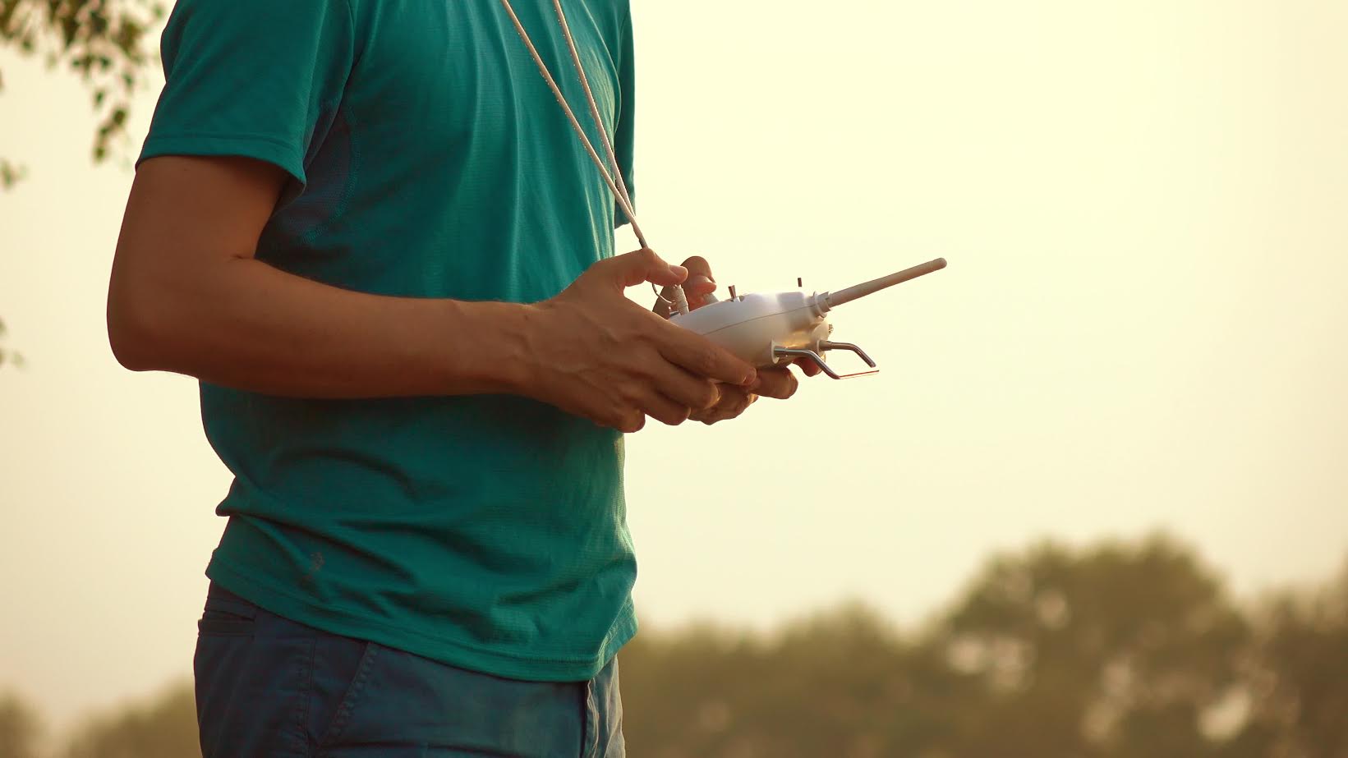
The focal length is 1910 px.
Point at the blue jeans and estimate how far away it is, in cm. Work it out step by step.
Pixel: (376, 697)
Edges: (195, 669), (619, 730)
Size in the image = √((619 − 195)² + (730 − 669)²) = 428 px
Actual size ≈ 25.8 cm
Distance = focal length × actual size ÷ size in the image = 1910 × 25.8 ÷ 428 = 115.1 cm
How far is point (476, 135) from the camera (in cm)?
120.6
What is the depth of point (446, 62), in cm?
119.0
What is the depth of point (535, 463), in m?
1.216
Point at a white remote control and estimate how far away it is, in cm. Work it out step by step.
Pixel: (786, 323)
Edges: (673, 323), (942, 266)
Size in the image = √((942 − 673)² + (323 − 266)²) = 275 px
Actual size ≈ 17.3 cm
Distance = focal length × actual size ÷ size in the image = 1910 × 17.3 ÷ 275 = 120.2 cm
